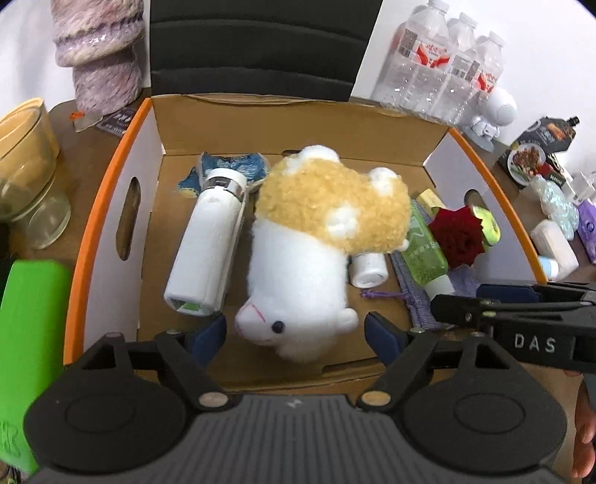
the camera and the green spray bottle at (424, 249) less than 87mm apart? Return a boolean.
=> false
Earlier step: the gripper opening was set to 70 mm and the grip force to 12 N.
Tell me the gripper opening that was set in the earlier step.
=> The gripper opening was set to 70 mm.
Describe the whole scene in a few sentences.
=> A cardboard box with orange edges sits on a table, holding a plush toy, a white flask, a green bottle and other small items. Black gripper jaws are in the foreground. Around the box are a green case, a glass container, clear plastic bottles and assorted clutter.
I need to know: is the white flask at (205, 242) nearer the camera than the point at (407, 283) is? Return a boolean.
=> true
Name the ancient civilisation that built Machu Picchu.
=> The Inca
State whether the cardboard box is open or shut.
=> The cardboard box is open.
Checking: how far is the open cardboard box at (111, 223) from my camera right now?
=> approx. 141mm
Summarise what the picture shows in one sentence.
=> It shows a gripper's view of a box of assorted items, including a tan and white plush toy, on a cluttered table.
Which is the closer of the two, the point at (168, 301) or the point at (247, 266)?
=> the point at (168, 301)
